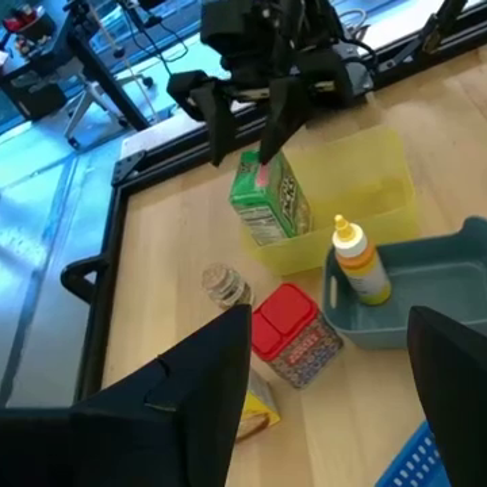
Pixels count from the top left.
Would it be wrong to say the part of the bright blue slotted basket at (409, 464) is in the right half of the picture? no
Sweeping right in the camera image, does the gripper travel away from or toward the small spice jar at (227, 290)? away from
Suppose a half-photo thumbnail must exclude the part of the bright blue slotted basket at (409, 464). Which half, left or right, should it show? left
